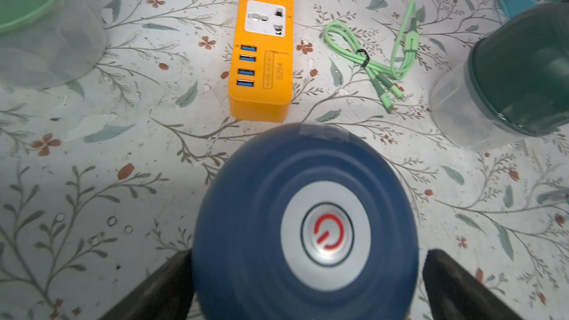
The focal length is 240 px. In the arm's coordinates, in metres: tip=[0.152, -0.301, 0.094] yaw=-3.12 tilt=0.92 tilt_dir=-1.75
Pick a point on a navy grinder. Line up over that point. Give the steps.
Navy grinder: at (304, 228)
Where the gripper would land: (316, 262)
Gap right in the image ≈ -0.010 m
Gap up in the image ≈ 0.010 m
Image right, in the arm's axes = (cos(yaw), sin(yaw)) = (cos(-3.12), sin(-3.12)) = (-1.000, -0.022)
Image up, in the arm's axes = (-sin(yaw), cos(yaw)) = (0.022, -1.000)
Move = gap right × image right + gap up × image up = -0.010 × (-1.000, -0.022) + 0.010 × (0.022, -1.000) = (0.010, -0.010) m
Goal = tip + move = (0.152, -0.301) + (0.010, -0.010) = (0.162, -0.311) m
Distance to move = √(0.010² + (-0.010)²) = 0.014 m
Lined up to begin with (within 0.02 m)? 0.014 < 0.02, so yes
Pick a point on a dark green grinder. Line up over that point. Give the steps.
Dark green grinder: at (543, 74)
Where the gripper would land: (316, 262)
Gap right in the image ≈ 0.157 m
Gap up in the image ≈ 0.104 m
Image right, in the arm's axes = (cos(yaw), sin(yaw)) = (cos(-3.12), sin(-3.12)) = (-1.000, -0.022)
Image up, in the arm's axes = (-sin(yaw), cos(yaw)) = (0.022, -1.000)
Move = gap right × image right + gap up × image up = 0.157 × (-1.000, -0.022) + 0.104 × (0.022, -1.000) = (-0.155, -0.107) m
Goal = tip + move = (0.152, -0.301) + (-0.155, -0.107) = (-0.003, -0.408) m
Distance to move = √((-0.155)² + (-0.107)²) = 0.188 m
Lined up to begin with (within 0.02 m)? 0.188 ≥ 0.02, so no
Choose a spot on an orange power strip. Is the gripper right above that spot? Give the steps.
Orange power strip: at (264, 32)
Where the gripper would land: (316, 262)
Gap right in the image ≈ -0.030 m
Gap up in the image ≈ 0.156 m
Image right, in the arm's axes = (cos(yaw), sin(yaw)) = (cos(-3.12), sin(-3.12)) = (-1.000, -0.022)
Image up, in the arm's axes = (-sin(yaw), cos(yaw)) = (0.022, -1.000)
Move = gap right × image right + gap up × image up = -0.030 × (-1.000, -0.022) + 0.156 × (0.022, -1.000) = (0.033, -0.155) m
Goal = tip + move = (0.152, -0.301) + (0.033, -0.155) = (0.185, -0.456) m
Distance to move = √(0.033² + (-0.155)²) = 0.158 m
Lined up (within 0.02 m)? 0.158 ≥ 0.02, so no
